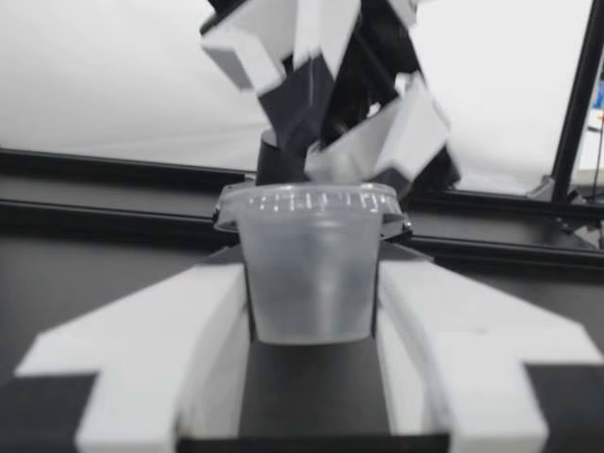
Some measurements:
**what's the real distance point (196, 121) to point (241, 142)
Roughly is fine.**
3 in

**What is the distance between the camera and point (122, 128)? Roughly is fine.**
34 in

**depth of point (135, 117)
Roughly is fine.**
34 in

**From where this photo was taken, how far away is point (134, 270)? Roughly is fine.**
20 in

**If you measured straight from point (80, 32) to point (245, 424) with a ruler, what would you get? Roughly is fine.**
25 in

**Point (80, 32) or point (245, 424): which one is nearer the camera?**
point (245, 424)

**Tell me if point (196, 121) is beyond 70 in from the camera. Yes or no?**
no

